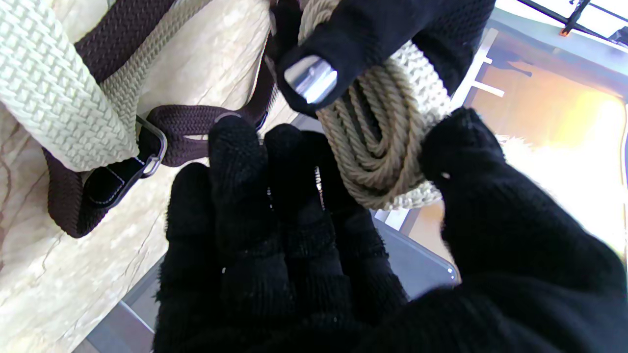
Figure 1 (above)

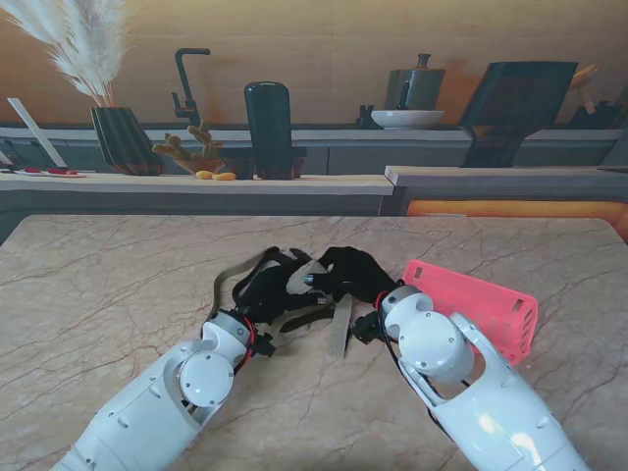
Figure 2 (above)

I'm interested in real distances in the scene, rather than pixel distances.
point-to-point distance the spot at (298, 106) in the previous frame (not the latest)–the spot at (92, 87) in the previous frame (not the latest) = 10.3 cm
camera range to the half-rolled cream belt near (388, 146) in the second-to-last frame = 10.7 cm
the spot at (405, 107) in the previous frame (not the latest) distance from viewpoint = 10.1 cm
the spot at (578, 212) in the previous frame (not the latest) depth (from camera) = 50.3 cm
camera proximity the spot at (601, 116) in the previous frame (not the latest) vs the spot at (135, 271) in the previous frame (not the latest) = The spot at (135, 271) in the previous frame (not the latest)
